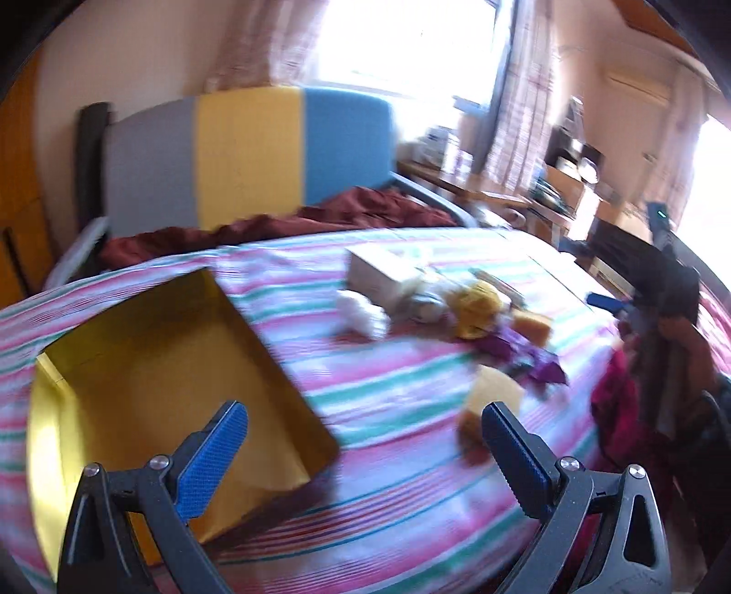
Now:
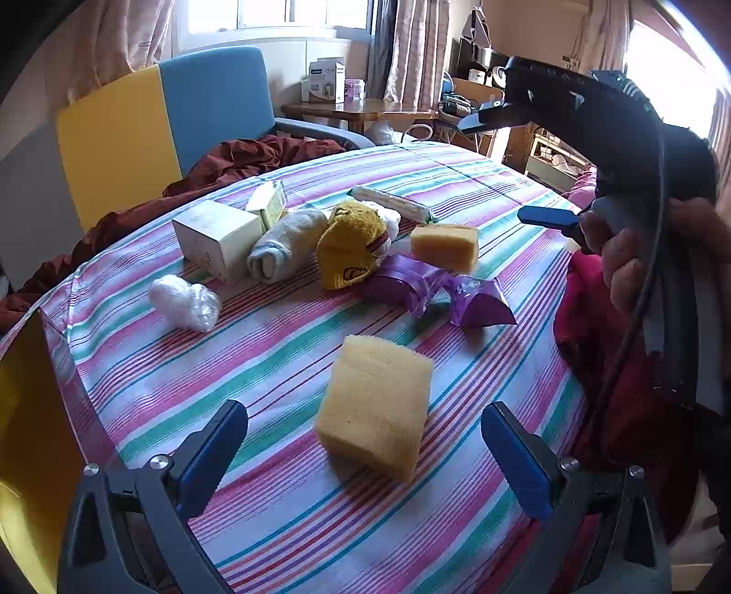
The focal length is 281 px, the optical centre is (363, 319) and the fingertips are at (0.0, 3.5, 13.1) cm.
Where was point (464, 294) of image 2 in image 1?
[542, 360]
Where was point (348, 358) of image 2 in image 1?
[484, 376]
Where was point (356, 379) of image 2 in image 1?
[488, 389]
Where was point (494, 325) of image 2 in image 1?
[556, 383]
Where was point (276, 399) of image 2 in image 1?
[425, 395]
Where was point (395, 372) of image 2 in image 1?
[507, 392]
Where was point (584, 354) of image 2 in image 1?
[605, 416]
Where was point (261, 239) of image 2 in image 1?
[422, 289]
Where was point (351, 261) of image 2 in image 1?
[476, 321]
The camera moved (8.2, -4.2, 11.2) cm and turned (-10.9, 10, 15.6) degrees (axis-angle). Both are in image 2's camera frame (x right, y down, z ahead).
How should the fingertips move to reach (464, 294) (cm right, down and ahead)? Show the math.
In image 1: (542, 360)
Lens distortion: large, but it mostly cancels out here
Without the rotation = (542, 360) rotated by (10.9, -10, -15.6) degrees = (478, 266)
Parallax in y = 266 - 294 = -28 px
Pixels from centre = 266 - 319 = -53 px
Depth = (focal length · move down - pixels from centre · move ahead) / parallax = (281 · (-4.2) - (-53) · 11.2) / (-28) = (-1180.2 - (-593.6)) / (-28) = -586.6 / (-28) = 20.9 cm
Right of the camera ≈ 7.9 cm
Down from the camera ≈ -1.9 cm
From the fingertips = (right, down, depth) - fingertips = (7.9, -1.9, 20.9) - (0.0, 3.5, 13.1) = (7.9, -5.4, 7.8) cm
If I closed now, would that point be between the fingertips? no
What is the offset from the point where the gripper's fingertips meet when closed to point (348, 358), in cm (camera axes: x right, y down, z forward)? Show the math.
In image 1: (484, 376)
Lens distortion: too large to triangulate
Estimated depth ≈ 15.4 cm
Right of the camera = (x - centre x) · depth / focal length = (348 - 363) · 15.4 / 281 = -0.8 cm
Down from the camera = (y - centre y) · depth / focal length = (358 - 319) · 15.4 / 281 = 2.1 cm
From the fingertips = (right, down, depth) - fingertips = (-0.8, 2.1, 15.4) - (0.0, 3.5, 13.1) = (-0.8, -1.4, 2.3) cm
If I closed now, would that point be between the fingertips? no
